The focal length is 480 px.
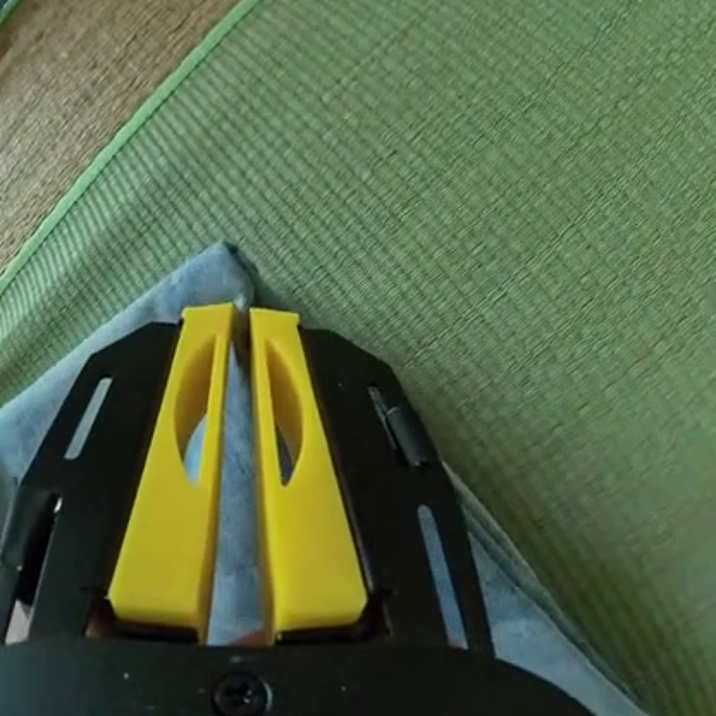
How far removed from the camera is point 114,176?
0.276 meters

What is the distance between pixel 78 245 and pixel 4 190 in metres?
0.120

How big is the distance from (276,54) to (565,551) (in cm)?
30.4

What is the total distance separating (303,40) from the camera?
0.244 m

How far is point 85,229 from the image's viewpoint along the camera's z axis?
27.9 cm

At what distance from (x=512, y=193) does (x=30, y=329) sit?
314 millimetres

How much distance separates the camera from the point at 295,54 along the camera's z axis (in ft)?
0.806

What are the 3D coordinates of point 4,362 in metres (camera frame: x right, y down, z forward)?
(-0.255, 0.007, 0.289)

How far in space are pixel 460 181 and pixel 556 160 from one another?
48 mm

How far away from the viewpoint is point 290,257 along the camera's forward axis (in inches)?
9.71

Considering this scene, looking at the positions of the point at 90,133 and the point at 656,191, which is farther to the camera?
the point at 90,133

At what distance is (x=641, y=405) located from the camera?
0.669ft

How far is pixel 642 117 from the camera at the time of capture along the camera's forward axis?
0.200m

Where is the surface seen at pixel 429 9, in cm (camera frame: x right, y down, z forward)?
(4.9, -18.7, 22.5)

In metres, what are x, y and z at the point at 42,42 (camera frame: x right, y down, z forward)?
(-0.261, -0.278, 0.301)

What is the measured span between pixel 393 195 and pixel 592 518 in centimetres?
17.9

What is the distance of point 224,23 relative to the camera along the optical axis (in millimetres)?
257

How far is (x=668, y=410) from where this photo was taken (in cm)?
20.1

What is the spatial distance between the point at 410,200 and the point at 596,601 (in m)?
0.212
